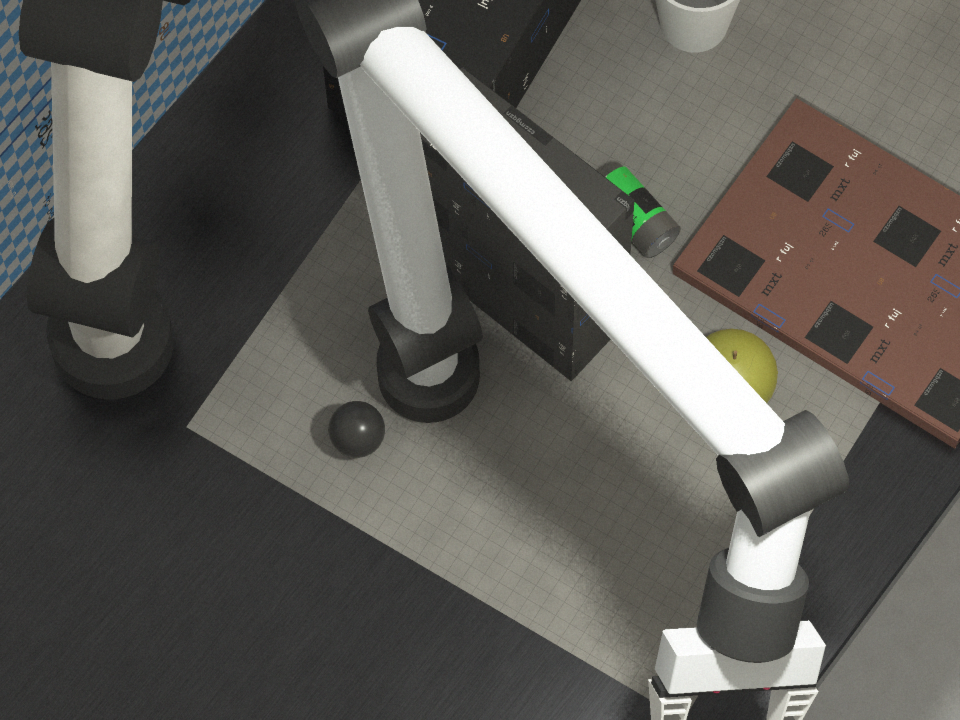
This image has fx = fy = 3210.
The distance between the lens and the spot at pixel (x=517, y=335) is 2.29 m.
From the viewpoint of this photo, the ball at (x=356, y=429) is 2.22 m away.
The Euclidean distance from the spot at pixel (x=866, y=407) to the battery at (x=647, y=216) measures 0.21 m.
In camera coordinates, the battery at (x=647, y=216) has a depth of 2.29 m.
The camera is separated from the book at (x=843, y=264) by 2.29 m.
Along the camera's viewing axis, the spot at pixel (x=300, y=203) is 2.34 m out.
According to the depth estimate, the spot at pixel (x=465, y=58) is 2.27 m from the camera.
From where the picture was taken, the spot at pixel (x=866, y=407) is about 2.27 m away.
